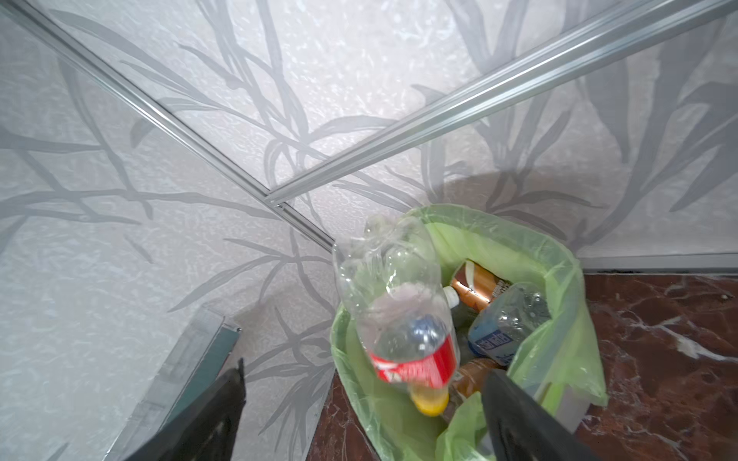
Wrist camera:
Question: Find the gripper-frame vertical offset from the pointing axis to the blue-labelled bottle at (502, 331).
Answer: down: 0.151 m

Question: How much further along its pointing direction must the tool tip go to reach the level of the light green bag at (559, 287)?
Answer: approximately 0.110 m

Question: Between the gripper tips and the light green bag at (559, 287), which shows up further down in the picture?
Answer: the gripper tips

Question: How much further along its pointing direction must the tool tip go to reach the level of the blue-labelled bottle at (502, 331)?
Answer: approximately 0.164 m

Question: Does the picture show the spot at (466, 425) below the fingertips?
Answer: yes

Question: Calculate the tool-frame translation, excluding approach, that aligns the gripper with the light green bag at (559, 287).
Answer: right: 0.169 m / down: 0.048 m

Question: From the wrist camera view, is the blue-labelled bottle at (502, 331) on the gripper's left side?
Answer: no

